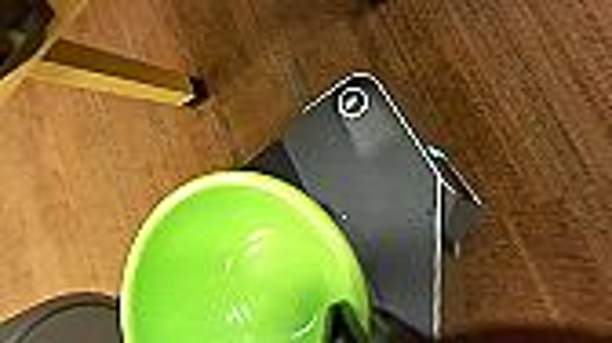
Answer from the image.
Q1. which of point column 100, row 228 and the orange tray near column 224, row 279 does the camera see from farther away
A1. Not in the image

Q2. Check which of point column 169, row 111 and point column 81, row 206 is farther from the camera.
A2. Point column 81, row 206

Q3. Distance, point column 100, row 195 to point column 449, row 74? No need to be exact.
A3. 1.5 meters

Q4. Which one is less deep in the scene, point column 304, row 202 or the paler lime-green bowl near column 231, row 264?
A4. Point column 304, row 202

